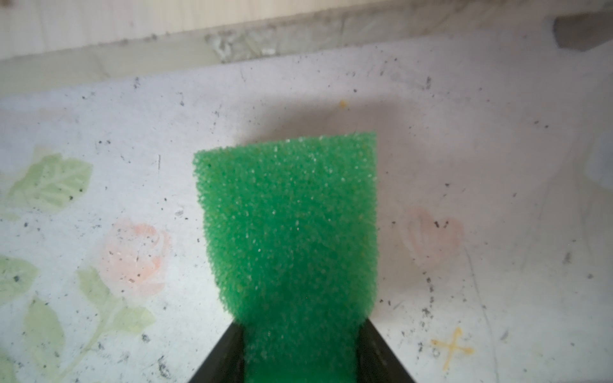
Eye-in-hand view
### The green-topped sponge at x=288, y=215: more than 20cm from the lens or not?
No.

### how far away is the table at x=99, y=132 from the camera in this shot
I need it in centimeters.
Its depth is about 12.2cm.

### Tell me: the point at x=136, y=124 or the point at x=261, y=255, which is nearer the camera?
the point at x=261, y=255

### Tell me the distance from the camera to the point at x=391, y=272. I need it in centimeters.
Its depth is about 12.7cm.

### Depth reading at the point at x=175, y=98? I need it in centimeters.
I'd estimate 11.9cm.

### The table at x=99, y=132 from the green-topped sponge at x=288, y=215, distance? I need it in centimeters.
roughly 12.6cm

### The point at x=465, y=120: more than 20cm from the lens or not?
No.

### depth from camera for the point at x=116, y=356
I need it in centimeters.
Roughly 13.7cm.

